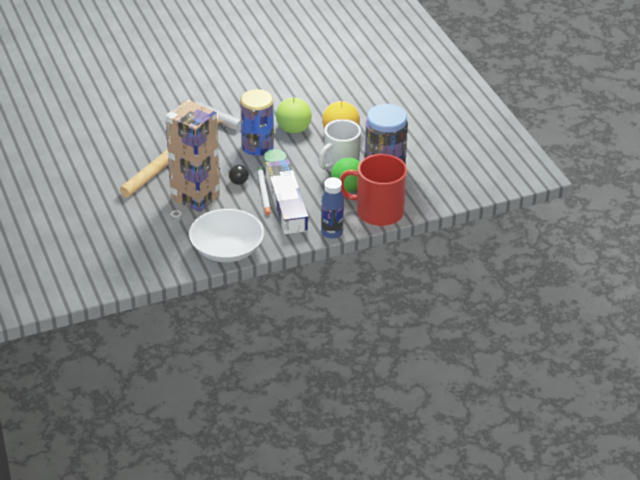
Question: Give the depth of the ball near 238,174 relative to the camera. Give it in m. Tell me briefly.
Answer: Somewhere near 2.98 m.

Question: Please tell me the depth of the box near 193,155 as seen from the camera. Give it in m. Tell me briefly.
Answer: Estimated at 2.86 m.

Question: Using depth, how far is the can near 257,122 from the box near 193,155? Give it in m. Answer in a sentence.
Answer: My estimate is 0.21 m.

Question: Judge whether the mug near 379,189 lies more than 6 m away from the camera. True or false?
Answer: False.

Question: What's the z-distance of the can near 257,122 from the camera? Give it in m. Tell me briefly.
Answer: Estimated at 3.02 m.

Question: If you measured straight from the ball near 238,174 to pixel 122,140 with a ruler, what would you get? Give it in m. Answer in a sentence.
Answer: I'd say 0.29 m.

